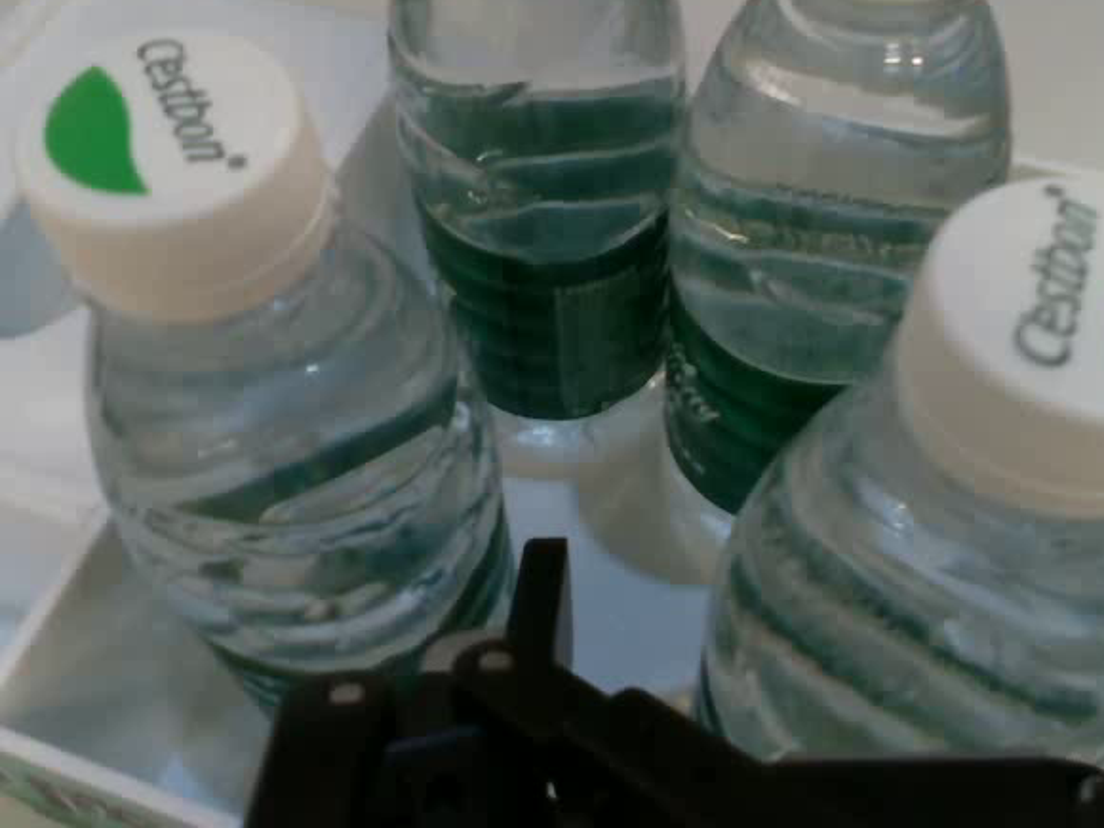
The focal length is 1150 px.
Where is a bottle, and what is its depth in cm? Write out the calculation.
Position in the image: (290, 423)
Opposite edges: (87, 416), (431, 302)
Size in pixels = √((431 − 87)² + (416 − 302)²) = 362 px
True size ≈ 4.9 cm
Distance from the camera = focal length × true size ÷ size in pixels = 1150 × 4.9 ÷ 362 = 15.6 cm
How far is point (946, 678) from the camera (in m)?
0.13
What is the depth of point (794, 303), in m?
0.20
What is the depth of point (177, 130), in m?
0.12
